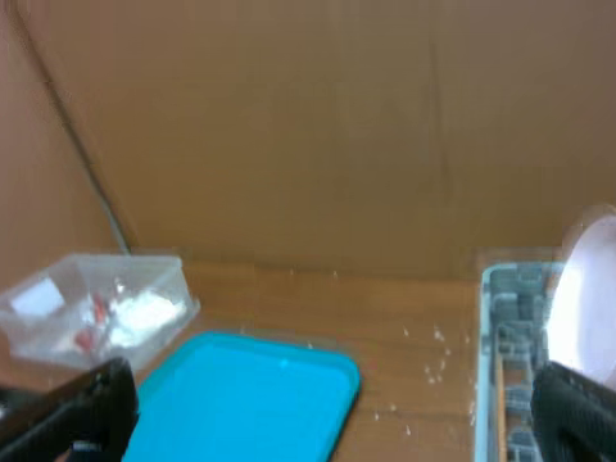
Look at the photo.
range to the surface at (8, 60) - 35.4 in
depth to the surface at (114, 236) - 43.7 in
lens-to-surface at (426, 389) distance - 19.4 in
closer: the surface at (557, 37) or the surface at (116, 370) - the surface at (116, 370)
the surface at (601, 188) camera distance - 20.1 in
